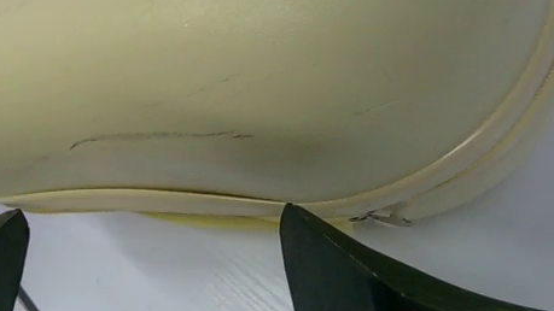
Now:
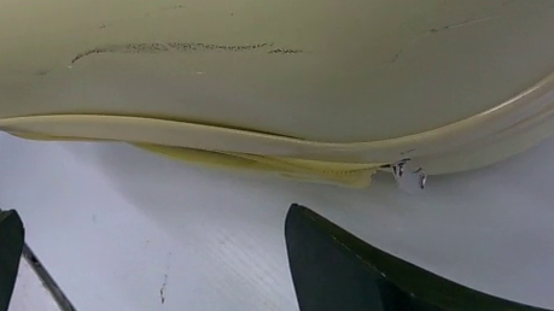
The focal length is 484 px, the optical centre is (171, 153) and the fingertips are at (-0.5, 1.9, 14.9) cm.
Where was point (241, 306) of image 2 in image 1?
out of view
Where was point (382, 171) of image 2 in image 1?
[355, 223]
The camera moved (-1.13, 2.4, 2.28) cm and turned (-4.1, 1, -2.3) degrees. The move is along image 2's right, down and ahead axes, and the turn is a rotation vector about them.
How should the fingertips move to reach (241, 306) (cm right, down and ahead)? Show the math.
In image 1: out of view, so can't triangulate
Estimated depth ≈ 32.7 cm
Right of the camera = (x - centre x) * depth / focal length = (241 - 171) * 32.7 / 484 = 4.7 cm
Down from the camera = (y - centre y) * depth / focal length = (306 - 153) * 32.7 / 484 = 10.3 cm
Offset = (right, down, depth) - fingertips = (4.7, 10.3, 32.7) - (-0.5, 1.9, 14.9) = (5.2, 8.4, 17.8) cm
If I closed now, would that point be between the fingertips? no
